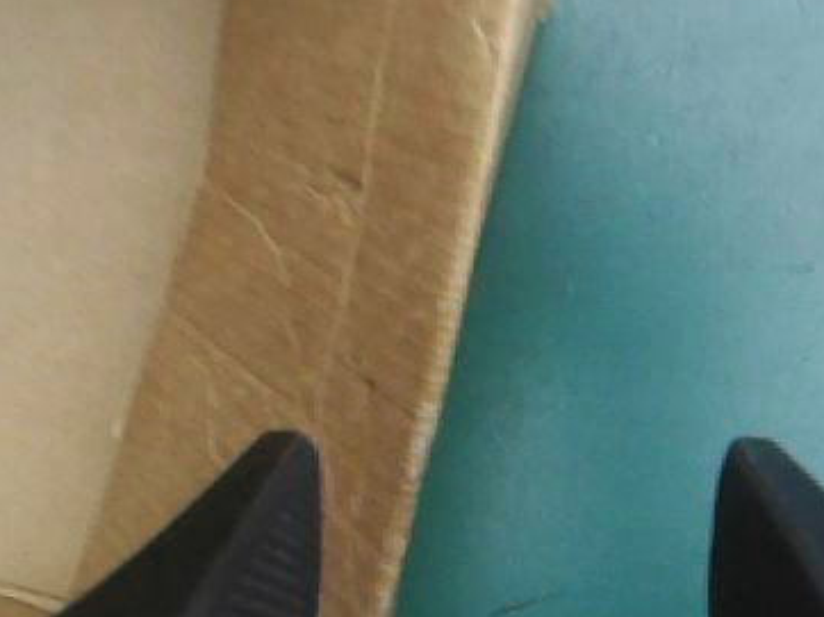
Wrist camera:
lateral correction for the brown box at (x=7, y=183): left
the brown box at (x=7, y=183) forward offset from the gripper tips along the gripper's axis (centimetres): 16
